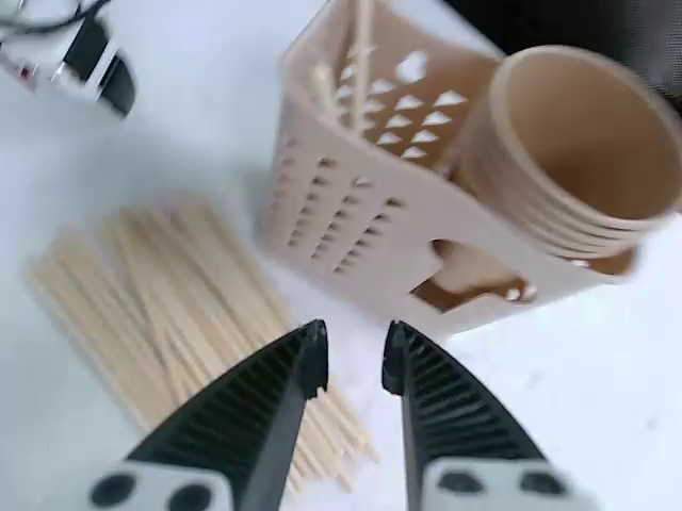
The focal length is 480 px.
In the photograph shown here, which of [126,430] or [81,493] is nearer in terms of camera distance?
[81,493]

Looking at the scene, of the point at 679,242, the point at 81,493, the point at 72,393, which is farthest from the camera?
the point at 679,242

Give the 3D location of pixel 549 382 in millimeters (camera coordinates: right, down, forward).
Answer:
(153, 97, 346)

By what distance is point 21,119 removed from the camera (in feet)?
1.035

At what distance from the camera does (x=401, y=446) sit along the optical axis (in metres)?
0.297

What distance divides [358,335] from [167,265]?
129 mm

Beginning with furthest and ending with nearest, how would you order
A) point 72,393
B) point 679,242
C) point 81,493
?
point 679,242 > point 72,393 > point 81,493

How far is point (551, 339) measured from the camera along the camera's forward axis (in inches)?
14.22

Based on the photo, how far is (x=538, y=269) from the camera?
0.685 ft

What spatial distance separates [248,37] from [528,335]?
12.68 inches

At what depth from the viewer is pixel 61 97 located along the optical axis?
1.086 feet

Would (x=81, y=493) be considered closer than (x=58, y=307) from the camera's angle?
Yes

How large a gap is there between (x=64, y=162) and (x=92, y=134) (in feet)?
0.090

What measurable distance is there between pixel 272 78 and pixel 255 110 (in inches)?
1.45

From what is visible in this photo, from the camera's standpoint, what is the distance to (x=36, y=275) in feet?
0.914

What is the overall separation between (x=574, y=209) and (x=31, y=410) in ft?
0.912

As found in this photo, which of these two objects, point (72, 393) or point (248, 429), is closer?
point (248, 429)

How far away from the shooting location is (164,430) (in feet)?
0.289

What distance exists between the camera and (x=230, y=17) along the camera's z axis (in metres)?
0.404

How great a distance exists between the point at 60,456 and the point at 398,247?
0.676ft

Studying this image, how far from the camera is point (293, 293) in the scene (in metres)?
0.319

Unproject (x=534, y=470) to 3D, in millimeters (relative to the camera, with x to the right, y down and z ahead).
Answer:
(31, 35, 76)

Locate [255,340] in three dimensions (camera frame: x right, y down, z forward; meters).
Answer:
(-0.050, 0.058, 0.301)
